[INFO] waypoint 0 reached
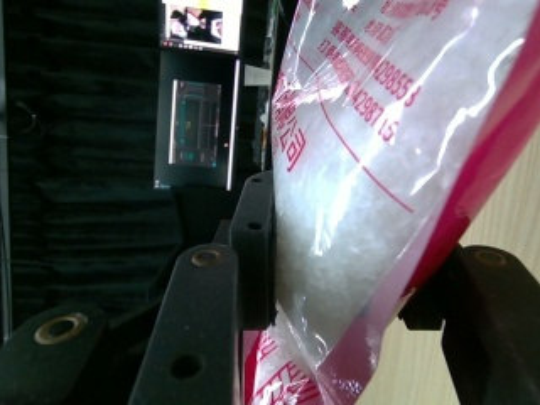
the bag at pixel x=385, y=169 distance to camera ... 0.06 metres.
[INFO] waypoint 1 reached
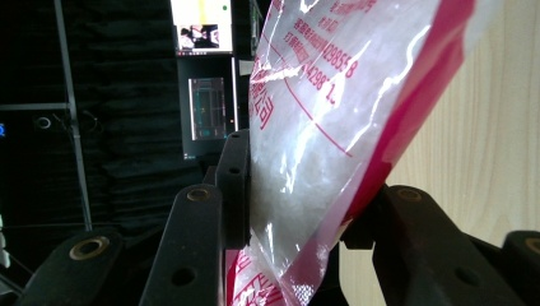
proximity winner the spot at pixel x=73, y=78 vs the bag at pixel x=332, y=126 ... The bag at pixel x=332, y=126.
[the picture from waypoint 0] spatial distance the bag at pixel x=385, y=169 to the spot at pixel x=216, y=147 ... 2.20 metres.
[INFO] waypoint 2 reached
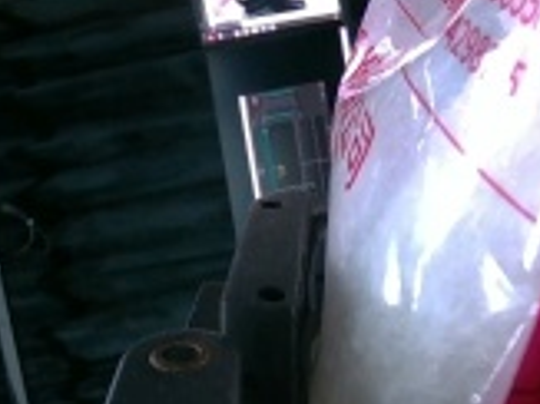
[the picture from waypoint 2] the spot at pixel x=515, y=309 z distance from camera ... 0.07 metres.
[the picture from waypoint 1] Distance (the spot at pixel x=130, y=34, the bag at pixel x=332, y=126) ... 3.54 metres.
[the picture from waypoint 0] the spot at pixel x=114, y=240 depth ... 3.31 metres.
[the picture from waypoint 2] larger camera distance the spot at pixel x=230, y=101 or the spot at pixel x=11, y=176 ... The spot at pixel x=11, y=176.
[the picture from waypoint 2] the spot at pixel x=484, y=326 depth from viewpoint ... 0.07 metres.
